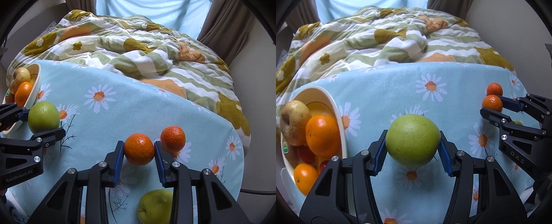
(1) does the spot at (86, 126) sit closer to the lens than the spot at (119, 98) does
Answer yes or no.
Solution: Yes.
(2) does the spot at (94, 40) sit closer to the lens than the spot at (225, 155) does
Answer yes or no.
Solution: No.
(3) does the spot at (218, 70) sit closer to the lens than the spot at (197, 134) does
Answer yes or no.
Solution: No.
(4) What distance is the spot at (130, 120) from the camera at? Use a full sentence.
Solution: The estimated depth of the spot at (130, 120) from the camera is 0.158 metres.
